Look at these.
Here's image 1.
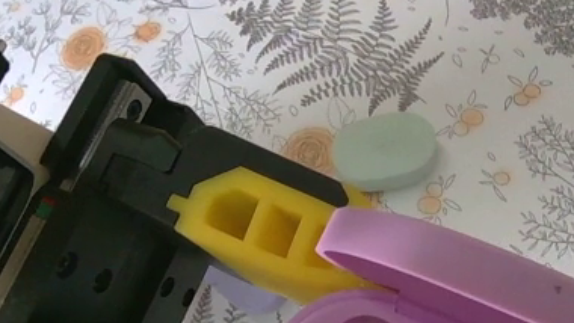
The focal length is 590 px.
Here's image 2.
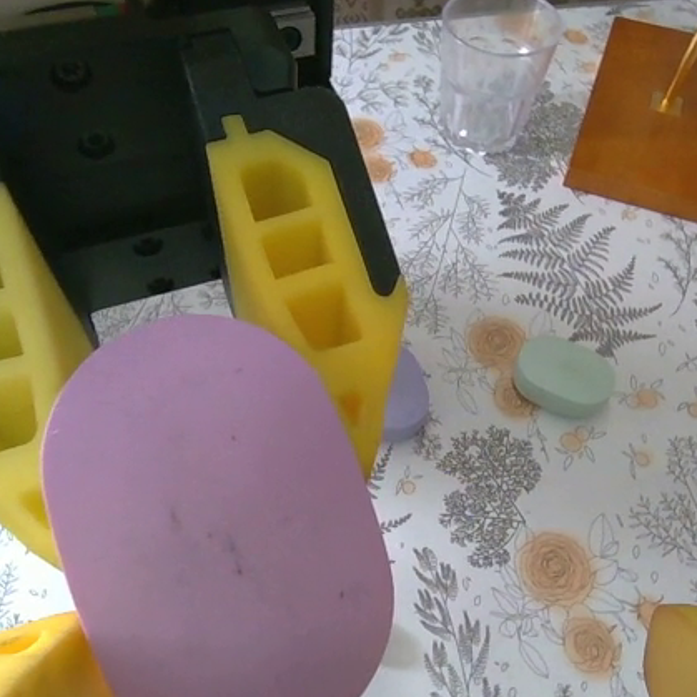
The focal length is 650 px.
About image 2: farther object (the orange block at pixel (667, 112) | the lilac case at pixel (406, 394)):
orange block
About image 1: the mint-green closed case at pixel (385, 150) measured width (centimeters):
5.9
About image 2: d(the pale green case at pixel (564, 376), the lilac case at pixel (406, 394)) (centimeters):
9.5
